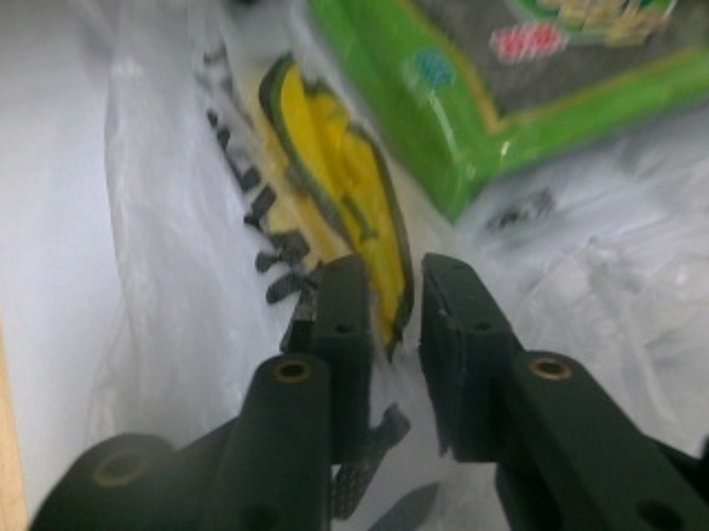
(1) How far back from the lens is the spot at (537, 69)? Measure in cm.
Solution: 13.0 centimeters
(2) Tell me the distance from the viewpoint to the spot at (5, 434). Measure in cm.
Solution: 14.1 centimeters
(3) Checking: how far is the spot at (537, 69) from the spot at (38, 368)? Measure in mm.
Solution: 163 millimeters
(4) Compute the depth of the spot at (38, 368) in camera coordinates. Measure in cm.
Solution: 13.6 centimeters
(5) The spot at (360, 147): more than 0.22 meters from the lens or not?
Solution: no
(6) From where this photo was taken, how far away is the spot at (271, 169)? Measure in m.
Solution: 0.147 meters
